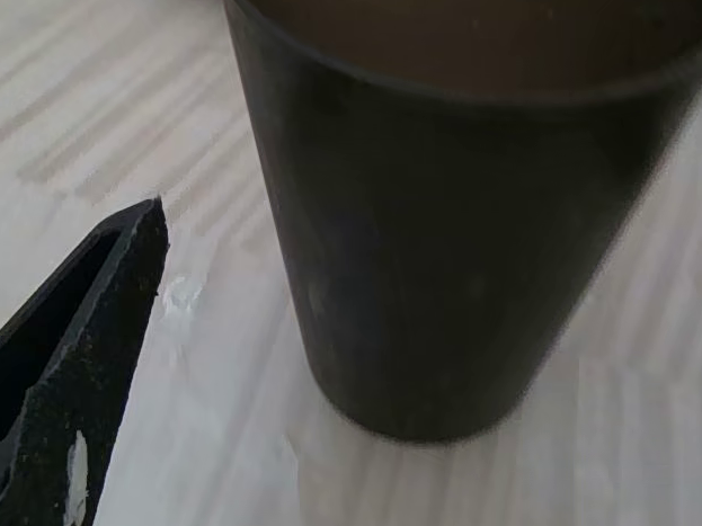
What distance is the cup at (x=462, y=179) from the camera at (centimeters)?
~10.8 cm
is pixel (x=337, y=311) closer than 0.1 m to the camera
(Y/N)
N
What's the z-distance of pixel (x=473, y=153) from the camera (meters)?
~0.103 m
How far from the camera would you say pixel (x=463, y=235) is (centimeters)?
~12.0 cm
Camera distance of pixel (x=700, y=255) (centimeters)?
~22.8 cm
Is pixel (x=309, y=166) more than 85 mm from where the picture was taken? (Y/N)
Y
